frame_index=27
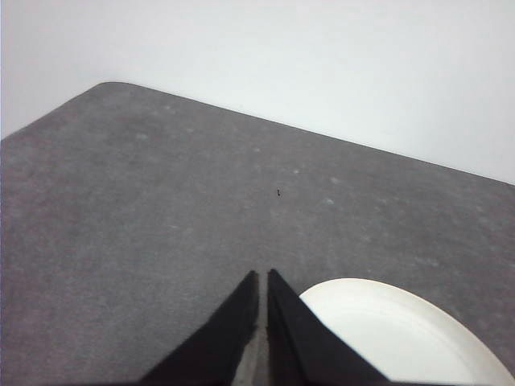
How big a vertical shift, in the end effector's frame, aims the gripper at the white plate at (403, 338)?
Down: 6.7 inches.
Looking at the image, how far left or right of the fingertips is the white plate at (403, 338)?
Right: 5.0 inches.
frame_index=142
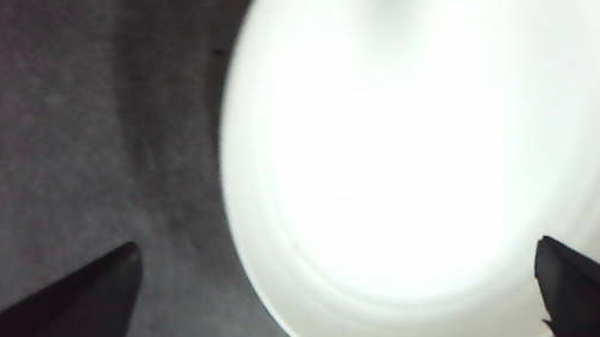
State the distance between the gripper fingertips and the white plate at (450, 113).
Around 4.4 inches.
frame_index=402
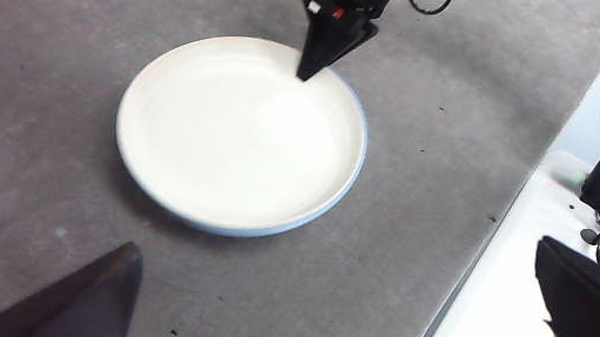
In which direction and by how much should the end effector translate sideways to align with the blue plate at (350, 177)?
Right: 0.3 inches.
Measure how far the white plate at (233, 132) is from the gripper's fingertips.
Around 16.0 inches.
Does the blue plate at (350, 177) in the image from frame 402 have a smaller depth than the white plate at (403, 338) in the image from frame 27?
No.
